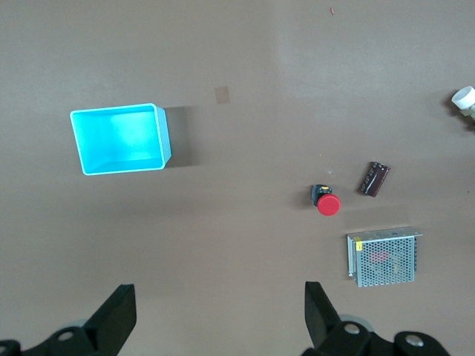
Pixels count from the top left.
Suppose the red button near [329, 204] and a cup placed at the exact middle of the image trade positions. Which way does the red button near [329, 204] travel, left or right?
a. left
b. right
a.
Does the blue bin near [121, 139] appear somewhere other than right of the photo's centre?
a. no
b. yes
b.
